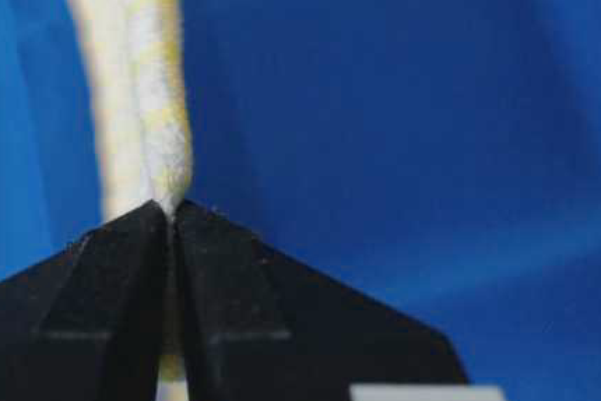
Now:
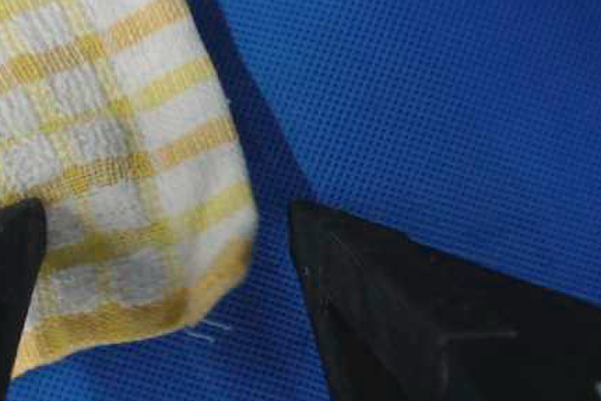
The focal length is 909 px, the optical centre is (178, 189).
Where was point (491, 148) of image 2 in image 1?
out of view
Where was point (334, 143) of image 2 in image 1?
out of view
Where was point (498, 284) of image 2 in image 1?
on the gripper
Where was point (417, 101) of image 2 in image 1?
out of view
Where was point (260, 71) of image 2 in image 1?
out of view
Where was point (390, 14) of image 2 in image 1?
out of view
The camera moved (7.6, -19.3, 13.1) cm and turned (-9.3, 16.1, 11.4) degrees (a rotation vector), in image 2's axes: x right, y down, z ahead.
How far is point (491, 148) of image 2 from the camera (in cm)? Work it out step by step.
Match in image 1: out of view, so can't triangulate
Depth by eye ≈ 18.0 cm
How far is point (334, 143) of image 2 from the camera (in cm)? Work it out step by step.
Match in image 1: out of view, so can't triangulate
Depth by eye ≈ 18.1 cm
